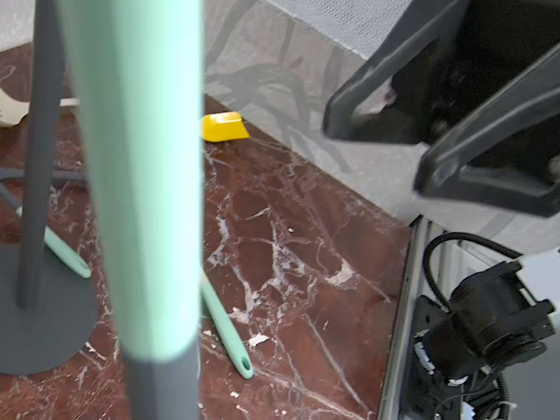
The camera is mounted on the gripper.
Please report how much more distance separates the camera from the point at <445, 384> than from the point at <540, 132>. 0.360 m.
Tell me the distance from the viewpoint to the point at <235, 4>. 0.778 m.
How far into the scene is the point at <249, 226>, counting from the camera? 0.599 m.
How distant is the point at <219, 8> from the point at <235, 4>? 0.031 m.
